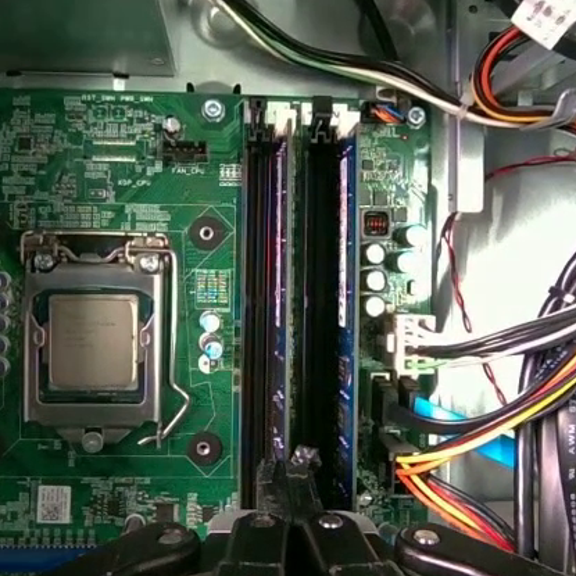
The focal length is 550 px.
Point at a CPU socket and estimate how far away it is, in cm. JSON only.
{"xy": [92, 351], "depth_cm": 18.5}
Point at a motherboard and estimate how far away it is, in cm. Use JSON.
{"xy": [18, 138], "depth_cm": 19.0}
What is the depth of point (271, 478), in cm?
13.6
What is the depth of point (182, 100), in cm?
19.3
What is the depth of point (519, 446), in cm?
15.3
